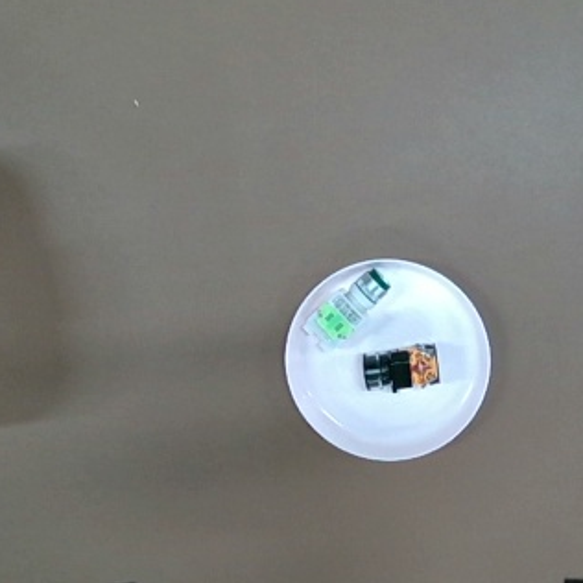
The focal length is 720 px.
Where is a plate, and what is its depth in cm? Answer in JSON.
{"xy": [380, 425], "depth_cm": 66.6}
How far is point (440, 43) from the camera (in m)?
0.61
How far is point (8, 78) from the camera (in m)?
0.64
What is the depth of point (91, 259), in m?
0.66
